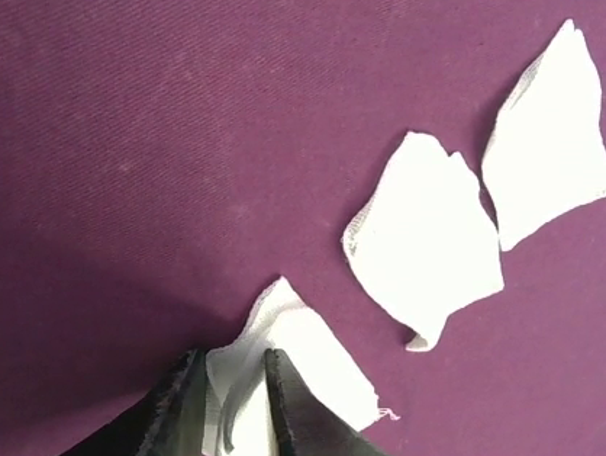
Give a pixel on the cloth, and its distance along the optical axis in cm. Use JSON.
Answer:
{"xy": [313, 365], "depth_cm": 16.3}

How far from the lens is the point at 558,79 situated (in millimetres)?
173

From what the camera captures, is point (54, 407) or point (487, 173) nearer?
point (54, 407)

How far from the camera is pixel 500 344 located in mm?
238

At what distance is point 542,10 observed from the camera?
0.161 metres

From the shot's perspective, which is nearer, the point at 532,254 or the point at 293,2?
the point at 293,2

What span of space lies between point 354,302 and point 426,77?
65 mm

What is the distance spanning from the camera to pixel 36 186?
0.330 feet

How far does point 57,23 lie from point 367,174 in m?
0.083

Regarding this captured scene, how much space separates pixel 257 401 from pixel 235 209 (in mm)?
55

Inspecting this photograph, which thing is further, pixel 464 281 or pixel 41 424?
pixel 464 281

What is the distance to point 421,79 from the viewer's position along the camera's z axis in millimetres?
146

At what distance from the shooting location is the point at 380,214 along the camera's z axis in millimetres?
154

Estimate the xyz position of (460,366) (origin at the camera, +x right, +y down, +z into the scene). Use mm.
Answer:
(62, 55, 225)

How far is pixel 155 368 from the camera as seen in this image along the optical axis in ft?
0.444

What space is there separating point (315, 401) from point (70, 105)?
0.227 feet

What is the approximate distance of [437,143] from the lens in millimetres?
160

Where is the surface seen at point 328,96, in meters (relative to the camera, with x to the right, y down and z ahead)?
(0.006, -0.030, 0.132)
